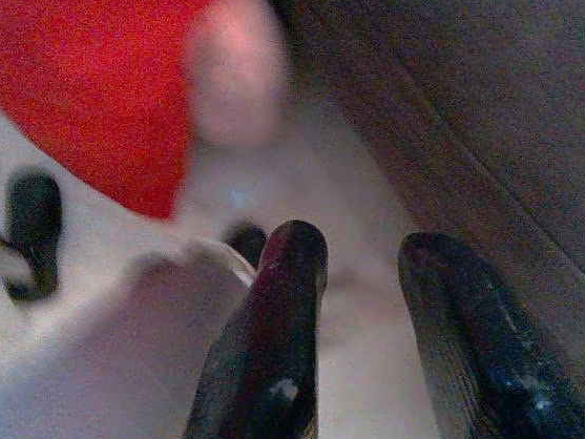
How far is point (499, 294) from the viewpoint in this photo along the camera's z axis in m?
0.07

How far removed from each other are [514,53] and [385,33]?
77 mm

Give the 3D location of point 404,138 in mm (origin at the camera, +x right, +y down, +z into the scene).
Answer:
(82, -60, 310)

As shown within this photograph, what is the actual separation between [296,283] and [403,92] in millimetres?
241

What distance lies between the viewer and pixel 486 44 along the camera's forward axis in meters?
0.22

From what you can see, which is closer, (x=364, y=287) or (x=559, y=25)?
(x=559, y=25)

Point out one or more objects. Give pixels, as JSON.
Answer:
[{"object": "red pillow", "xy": [93, 67]}]

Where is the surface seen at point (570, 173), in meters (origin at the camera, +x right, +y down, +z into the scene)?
(0.159, -0.026, 0.238)

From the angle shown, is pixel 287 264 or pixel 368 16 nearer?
pixel 287 264

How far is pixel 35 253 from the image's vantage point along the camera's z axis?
60.3 centimetres

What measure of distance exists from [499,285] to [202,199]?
1.860 ft

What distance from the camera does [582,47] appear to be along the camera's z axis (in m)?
0.21

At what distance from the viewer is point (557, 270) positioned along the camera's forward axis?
0.902 ft

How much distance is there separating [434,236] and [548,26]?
187mm

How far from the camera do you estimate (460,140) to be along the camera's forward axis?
26.7cm

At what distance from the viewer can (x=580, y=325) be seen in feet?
0.95

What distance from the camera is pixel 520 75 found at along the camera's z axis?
22.5 centimetres

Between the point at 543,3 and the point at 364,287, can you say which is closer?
the point at 543,3
